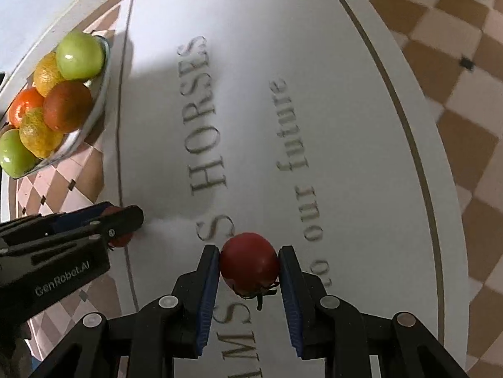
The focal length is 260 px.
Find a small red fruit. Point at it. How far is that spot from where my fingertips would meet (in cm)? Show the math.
Where the fingertips would meet: at (250, 258), depth ≈ 12.9 cm
Small red fruit: at (248, 260), depth ≈ 11.3 cm
Ahead = object depth − fingertip depth = 11.3 − 12.9 = -1.6 cm
Right of the fingertips ≈ -0.1 cm
Down from the fingertips ≈ -0.3 cm
Straight-line distance = √(ahead² + right² + down²) = √((-1.6)² + (-0.1)² + (-0.3)²) = 1.6 cm
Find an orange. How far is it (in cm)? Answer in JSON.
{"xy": [47, 76], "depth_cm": 20.7}
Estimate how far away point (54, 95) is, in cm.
18.3
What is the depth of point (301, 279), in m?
0.09
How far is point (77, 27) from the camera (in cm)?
31.0
